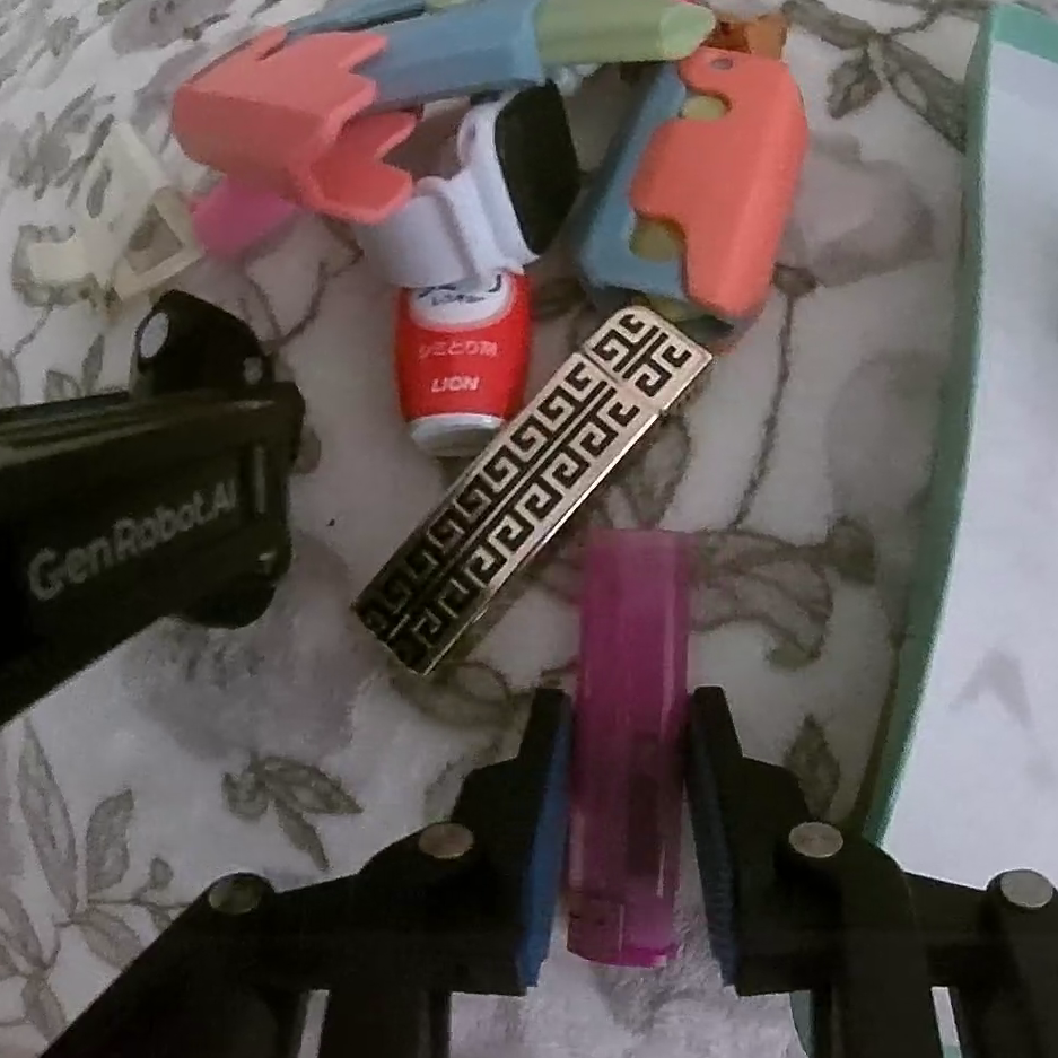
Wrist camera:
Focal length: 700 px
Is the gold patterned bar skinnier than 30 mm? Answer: yes
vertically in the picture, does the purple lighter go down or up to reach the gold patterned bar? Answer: up
